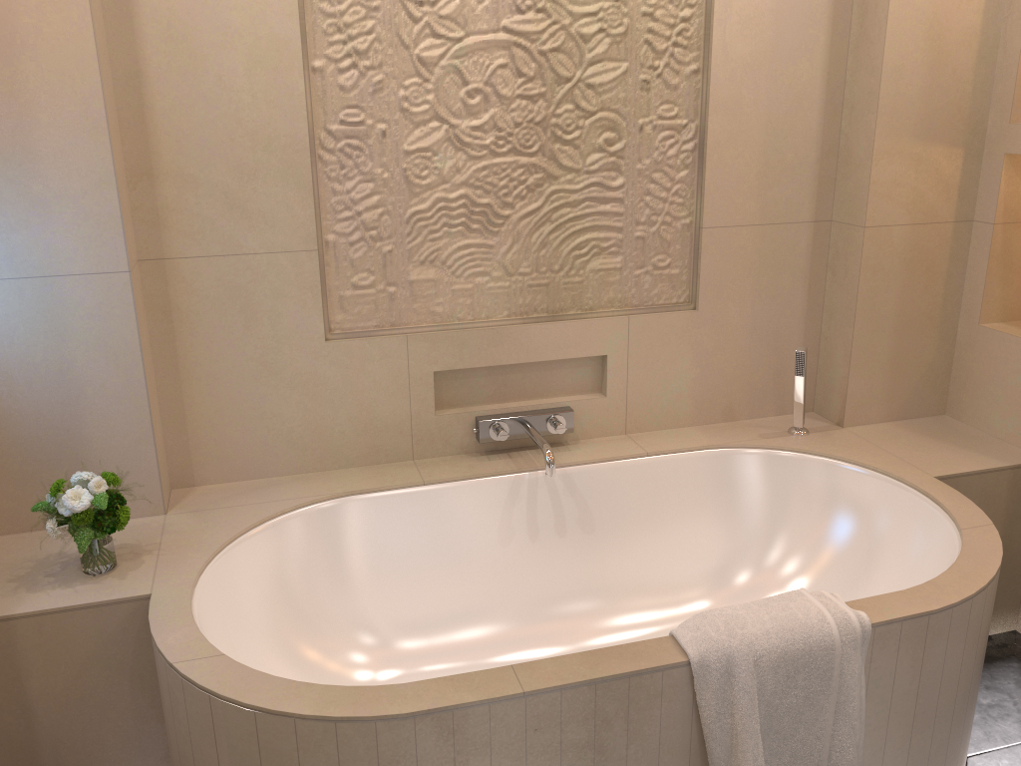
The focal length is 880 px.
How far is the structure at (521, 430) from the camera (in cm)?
241.3
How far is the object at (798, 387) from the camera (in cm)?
256.2
